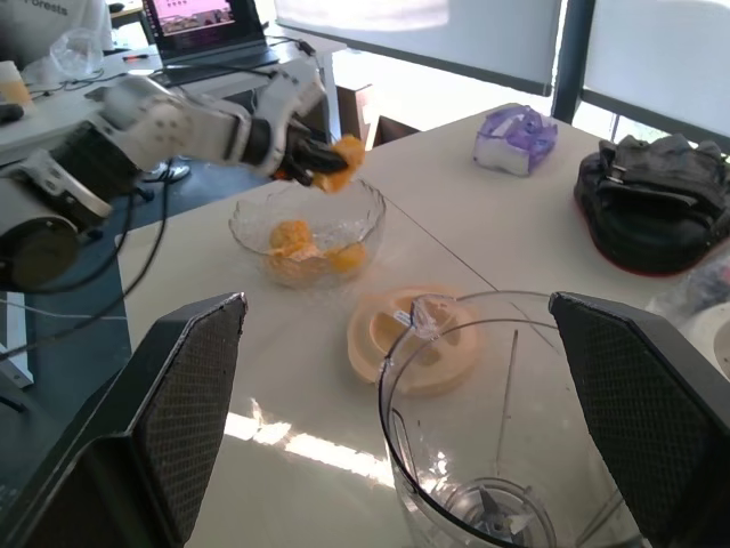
Input: How far away from the viewer does point (600, 283) sit in inches?
Output: 19.4
Input: What's the distance to point (536, 96) from the camera position in inches?
Output: 43.1
Input: Need depth of point (370, 332) from the camera. [inches]
Output: 16.7
Input: Distance of point (454, 133) from the lens in inches?
Output: 31.8
Input: Given point (211, 98) and point (367, 276), return the one farther from the camera.
Output: point (367, 276)
Input: How far off is point (367, 276) from point (600, 283) in inches?
Output: 10.1
Input: What's the 3D distance point (454, 133) to point (211, 98) in inches?
Output: 20.4
Input: Estimate the distance that separates point (370, 332) and point (536, 96). [inches]
Output: 36.4
